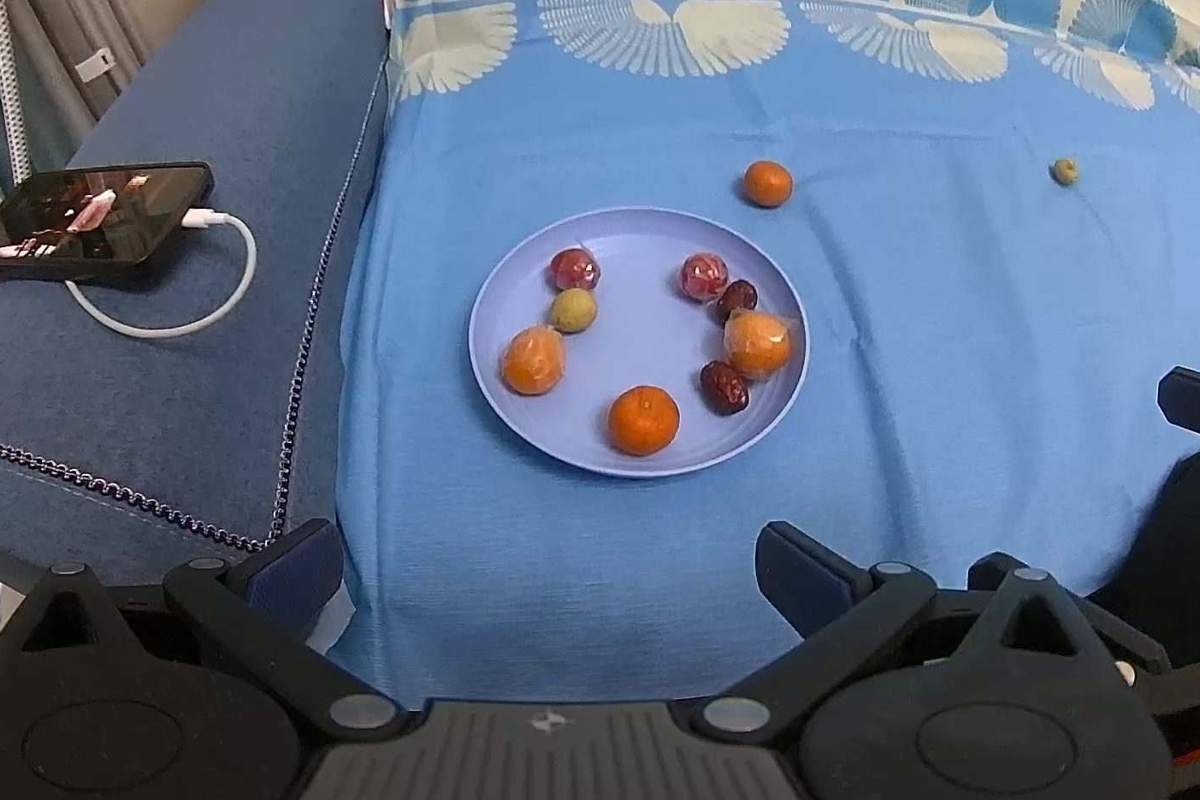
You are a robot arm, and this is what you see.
Set the gripper width for the pale blue plate: how wide is it?
(A) 419 millimeters
(B) 200 millimeters
(C) 96 millimeters
Answer:
(B)
the phone at pixel x=80, y=223 or the pale blue plate nearer to camera
(A) the pale blue plate
(B) the phone
Answer:
(B)
